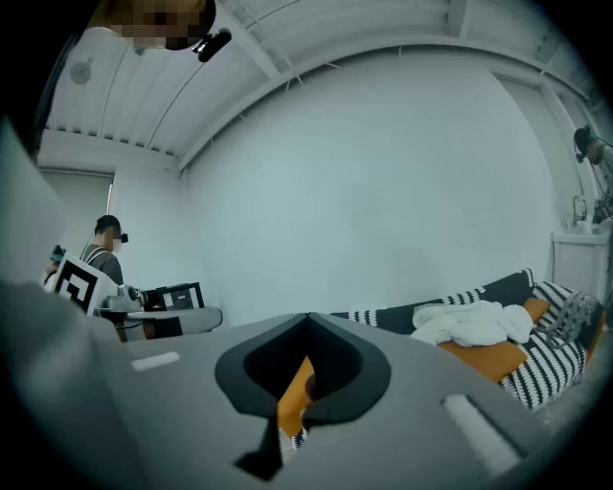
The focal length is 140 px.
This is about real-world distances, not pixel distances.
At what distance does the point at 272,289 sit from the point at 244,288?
34.4cm

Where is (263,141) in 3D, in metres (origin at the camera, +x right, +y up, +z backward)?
(-0.422, 0.922, -1.140)

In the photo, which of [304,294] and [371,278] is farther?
[304,294]

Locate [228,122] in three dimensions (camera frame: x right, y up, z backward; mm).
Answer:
(-908, 1335, -1214)

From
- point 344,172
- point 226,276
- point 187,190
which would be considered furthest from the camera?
point 187,190

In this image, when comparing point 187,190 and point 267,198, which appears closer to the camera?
point 267,198

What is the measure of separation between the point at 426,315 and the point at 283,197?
3.909ft

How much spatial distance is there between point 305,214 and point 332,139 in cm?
58.3

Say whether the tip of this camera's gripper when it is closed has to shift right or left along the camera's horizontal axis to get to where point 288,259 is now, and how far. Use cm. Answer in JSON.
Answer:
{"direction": "left", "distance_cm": 15.0}

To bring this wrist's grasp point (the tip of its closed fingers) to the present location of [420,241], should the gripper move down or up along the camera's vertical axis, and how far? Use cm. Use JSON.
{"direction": "up", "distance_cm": 5.3}

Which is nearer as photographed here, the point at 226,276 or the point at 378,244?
the point at 378,244

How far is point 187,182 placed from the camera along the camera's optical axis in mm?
1791

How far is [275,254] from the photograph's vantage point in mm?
1110

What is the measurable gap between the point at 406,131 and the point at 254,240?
139.7cm

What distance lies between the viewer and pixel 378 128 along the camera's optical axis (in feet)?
2.52

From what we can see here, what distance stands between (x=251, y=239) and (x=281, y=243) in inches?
12.46

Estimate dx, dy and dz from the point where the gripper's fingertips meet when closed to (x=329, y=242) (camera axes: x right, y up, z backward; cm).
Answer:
(13.1, 4.7, -83.0)

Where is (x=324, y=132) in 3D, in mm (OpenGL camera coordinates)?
(105, 806, -920)

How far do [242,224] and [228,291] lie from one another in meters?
0.75

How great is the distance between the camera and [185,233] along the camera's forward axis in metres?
1.80

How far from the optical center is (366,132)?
2.635 feet

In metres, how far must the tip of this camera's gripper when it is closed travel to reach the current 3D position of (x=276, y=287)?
1.09

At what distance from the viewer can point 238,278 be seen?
1298 mm

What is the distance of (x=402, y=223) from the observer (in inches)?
29.67

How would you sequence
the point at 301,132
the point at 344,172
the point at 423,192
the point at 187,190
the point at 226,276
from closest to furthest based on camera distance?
1. the point at 423,192
2. the point at 344,172
3. the point at 301,132
4. the point at 226,276
5. the point at 187,190

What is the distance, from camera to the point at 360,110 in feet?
2.63

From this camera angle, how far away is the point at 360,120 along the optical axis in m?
0.81
